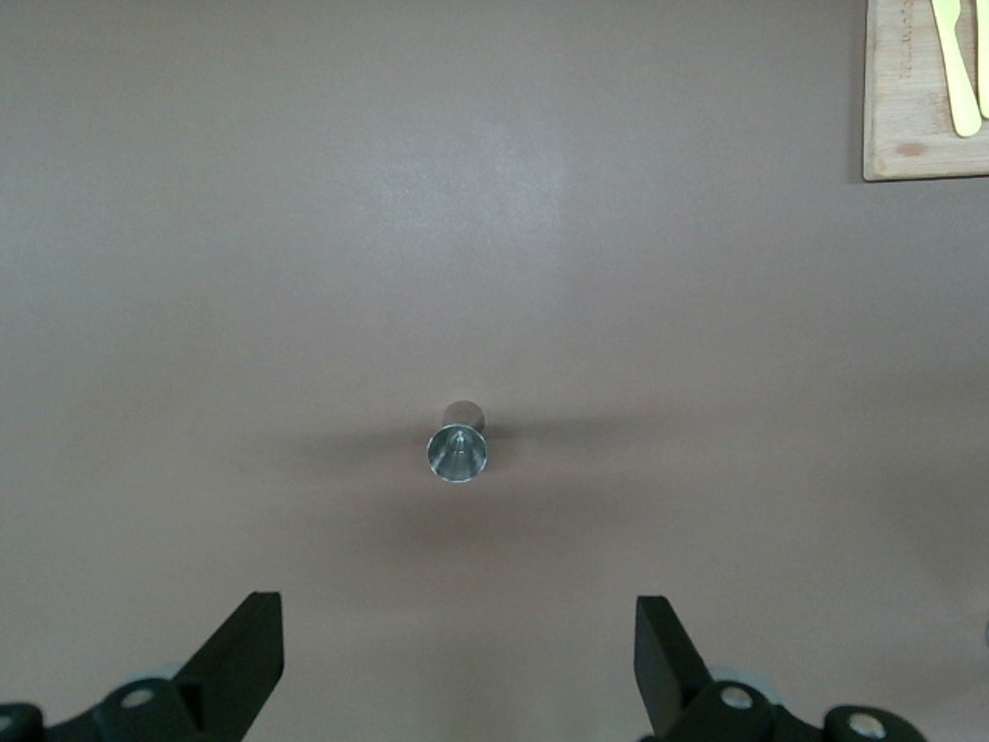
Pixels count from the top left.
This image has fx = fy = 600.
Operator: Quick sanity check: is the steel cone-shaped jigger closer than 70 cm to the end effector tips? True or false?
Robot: true
